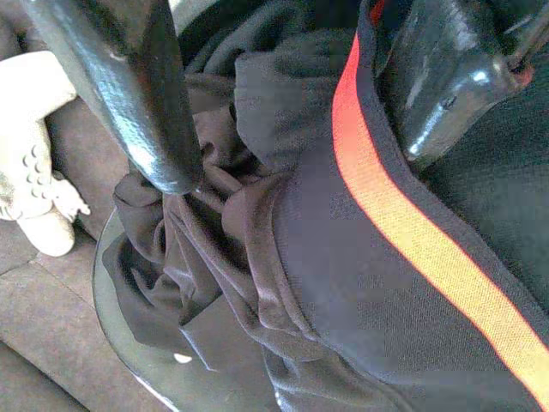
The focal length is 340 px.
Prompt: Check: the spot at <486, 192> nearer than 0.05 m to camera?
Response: No.

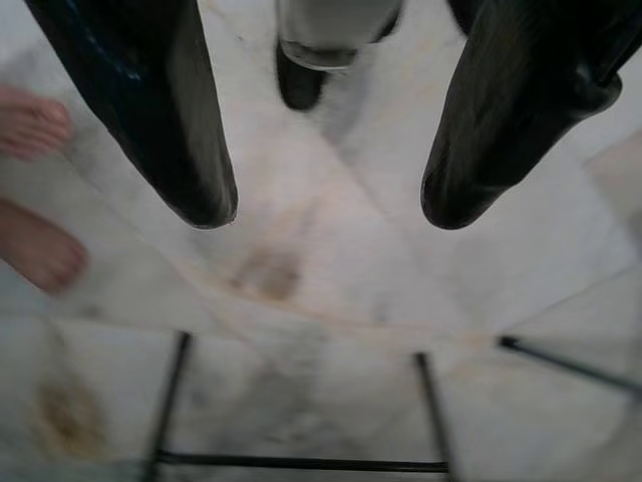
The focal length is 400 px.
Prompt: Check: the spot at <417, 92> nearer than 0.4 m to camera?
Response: No.

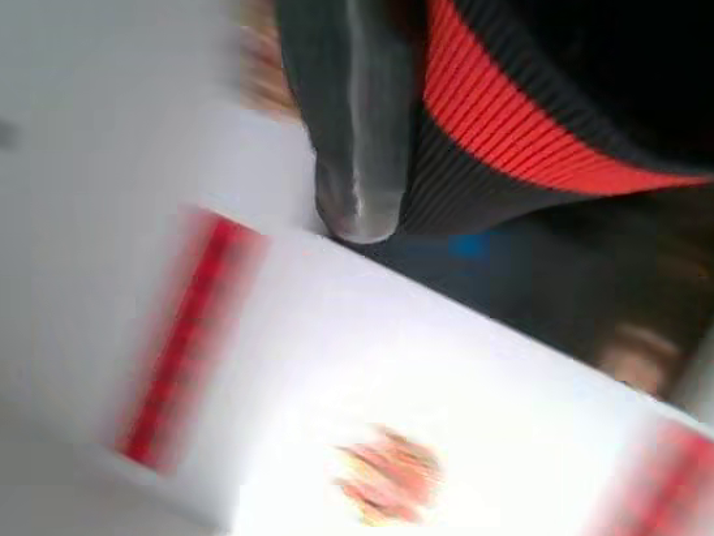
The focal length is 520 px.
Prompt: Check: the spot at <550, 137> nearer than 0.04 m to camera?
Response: No.

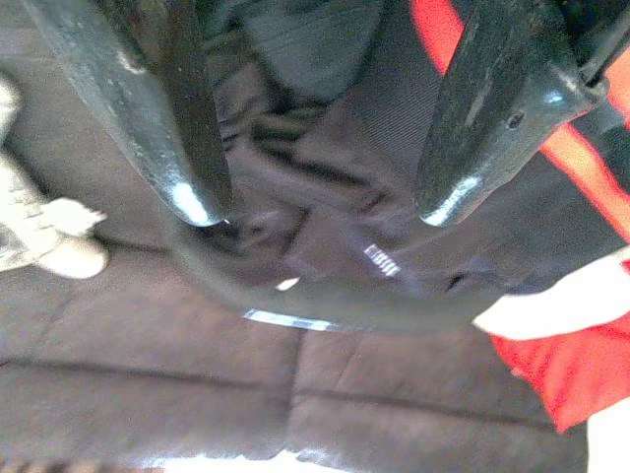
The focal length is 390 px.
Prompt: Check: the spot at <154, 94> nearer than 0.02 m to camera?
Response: No.

